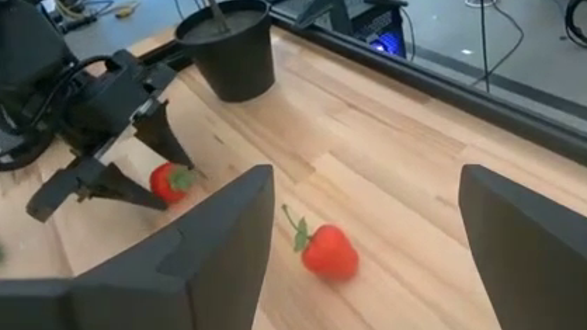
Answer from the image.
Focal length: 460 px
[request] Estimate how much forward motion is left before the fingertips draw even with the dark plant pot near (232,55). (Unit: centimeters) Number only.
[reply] 41.6
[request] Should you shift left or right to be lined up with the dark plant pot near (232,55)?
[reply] left
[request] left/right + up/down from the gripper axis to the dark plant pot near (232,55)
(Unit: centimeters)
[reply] left: 12.5; down: 8.0
